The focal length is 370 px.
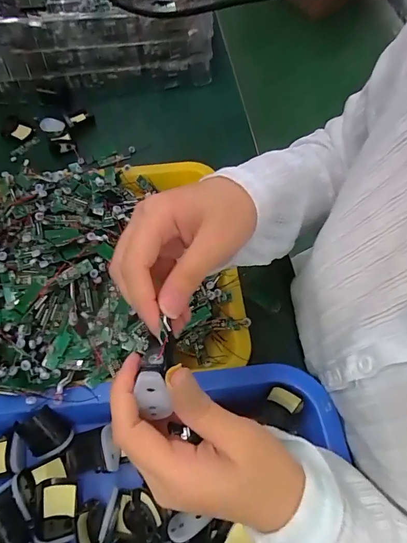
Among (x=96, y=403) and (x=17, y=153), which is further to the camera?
(x=17, y=153)

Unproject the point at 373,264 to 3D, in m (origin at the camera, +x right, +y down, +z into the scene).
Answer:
(0.103, -0.004, 0.232)

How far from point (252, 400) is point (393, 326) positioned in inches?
6.23

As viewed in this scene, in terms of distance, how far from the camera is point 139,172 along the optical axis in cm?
43.3

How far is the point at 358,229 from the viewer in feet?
0.796

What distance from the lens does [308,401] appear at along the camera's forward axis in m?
0.317

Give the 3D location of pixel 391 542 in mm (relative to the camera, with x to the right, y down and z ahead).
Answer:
(104, 152, 216)

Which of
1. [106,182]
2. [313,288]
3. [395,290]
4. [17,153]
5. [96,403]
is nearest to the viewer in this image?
[395,290]

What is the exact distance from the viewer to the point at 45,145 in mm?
489

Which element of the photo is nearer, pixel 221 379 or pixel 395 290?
pixel 395 290

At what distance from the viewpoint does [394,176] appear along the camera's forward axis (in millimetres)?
227

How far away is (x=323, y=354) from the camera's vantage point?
0.288 metres

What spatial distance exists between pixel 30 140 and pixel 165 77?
0.222 metres

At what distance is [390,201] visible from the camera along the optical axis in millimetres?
227

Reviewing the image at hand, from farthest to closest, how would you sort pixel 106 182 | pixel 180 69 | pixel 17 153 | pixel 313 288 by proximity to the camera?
pixel 180 69 > pixel 17 153 > pixel 106 182 > pixel 313 288

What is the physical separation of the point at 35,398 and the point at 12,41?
45.6 cm

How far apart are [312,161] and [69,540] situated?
0.353 m

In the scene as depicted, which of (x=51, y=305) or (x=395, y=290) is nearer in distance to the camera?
(x=395, y=290)

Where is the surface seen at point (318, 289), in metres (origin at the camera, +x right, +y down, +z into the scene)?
(0.082, 0.013, 0.273)

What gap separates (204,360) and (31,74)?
1.482 feet

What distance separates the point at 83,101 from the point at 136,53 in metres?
0.099

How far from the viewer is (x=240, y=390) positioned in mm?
325

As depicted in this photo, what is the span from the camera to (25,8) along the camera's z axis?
0.479 metres
